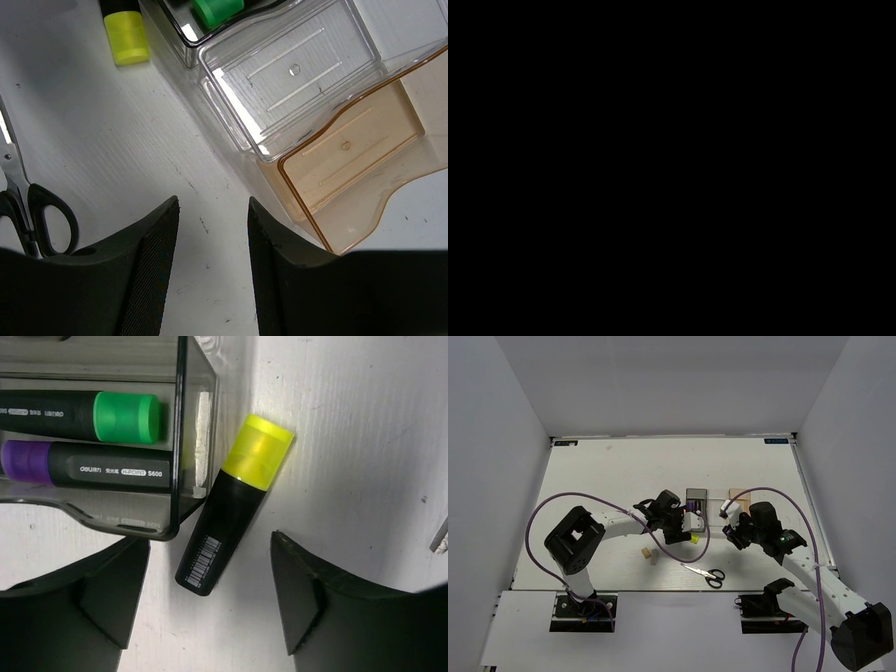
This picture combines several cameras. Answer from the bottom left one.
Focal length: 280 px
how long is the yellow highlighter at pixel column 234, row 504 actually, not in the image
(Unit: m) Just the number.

0.103

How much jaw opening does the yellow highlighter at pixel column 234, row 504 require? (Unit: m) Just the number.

0.026

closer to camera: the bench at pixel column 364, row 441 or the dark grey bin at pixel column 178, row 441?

dark grey bin

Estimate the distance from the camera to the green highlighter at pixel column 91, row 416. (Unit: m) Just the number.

0.146

